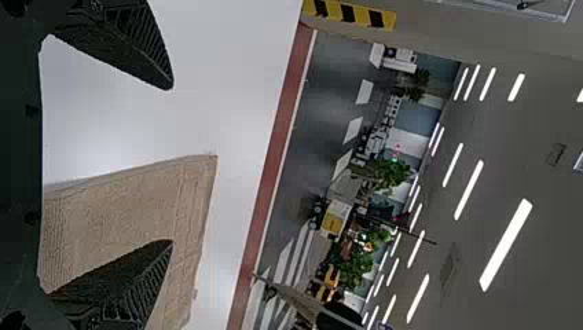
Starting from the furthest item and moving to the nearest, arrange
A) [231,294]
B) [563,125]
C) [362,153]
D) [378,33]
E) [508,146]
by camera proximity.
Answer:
[362,153] > [508,146] > [563,125] > [378,33] > [231,294]

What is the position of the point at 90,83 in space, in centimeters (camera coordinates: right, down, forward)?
(-16.7, -6.7, 24.4)

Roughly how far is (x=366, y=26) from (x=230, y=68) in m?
1.842

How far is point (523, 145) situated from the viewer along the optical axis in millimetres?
4233

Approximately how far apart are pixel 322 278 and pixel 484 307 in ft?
19.474

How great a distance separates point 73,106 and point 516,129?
5.846 meters

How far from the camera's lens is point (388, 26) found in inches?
74.01

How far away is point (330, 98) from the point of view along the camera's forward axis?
4.429m

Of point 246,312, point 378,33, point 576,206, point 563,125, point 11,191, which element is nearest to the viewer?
point 11,191

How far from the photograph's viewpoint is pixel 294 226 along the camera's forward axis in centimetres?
507.5

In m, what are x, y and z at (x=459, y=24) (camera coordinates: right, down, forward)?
(0.973, -0.809, 1.705)

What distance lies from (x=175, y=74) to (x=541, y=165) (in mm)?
4475

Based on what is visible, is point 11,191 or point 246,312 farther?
point 246,312

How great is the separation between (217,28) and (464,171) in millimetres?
7602

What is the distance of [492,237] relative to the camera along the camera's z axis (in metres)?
4.124

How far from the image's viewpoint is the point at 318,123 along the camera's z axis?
13.921 ft

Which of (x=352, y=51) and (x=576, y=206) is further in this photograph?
(x=352, y=51)

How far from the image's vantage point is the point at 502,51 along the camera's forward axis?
5.737ft

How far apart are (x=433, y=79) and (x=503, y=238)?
33.541 ft

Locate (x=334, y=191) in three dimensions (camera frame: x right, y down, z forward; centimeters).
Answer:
(99.9, 64.8, 691.3)

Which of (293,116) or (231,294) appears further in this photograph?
(293,116)

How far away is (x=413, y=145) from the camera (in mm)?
13354

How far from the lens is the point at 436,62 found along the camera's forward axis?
11870mm
